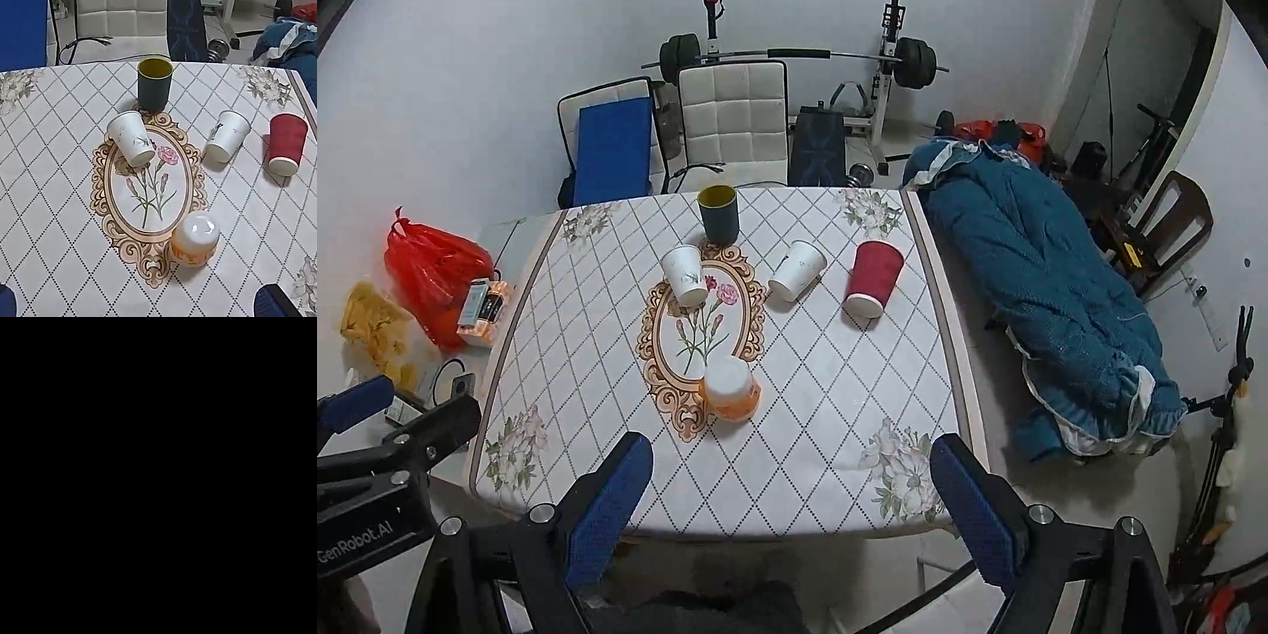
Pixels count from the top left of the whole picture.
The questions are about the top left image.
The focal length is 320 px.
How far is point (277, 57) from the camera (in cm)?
159.3
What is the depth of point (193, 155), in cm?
63.8
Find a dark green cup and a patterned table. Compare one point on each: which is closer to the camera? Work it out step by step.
Dark green cup: at (155, 83), depth ≈ 61.1 cm
Patterned table: at (37, 239), depth ≈ 54.6 cm
Compare the depths: 54.6 < 61.1
Answer: patterned table
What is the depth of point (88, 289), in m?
0.50
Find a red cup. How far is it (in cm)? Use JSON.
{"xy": [286, 143], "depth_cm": 58.0}
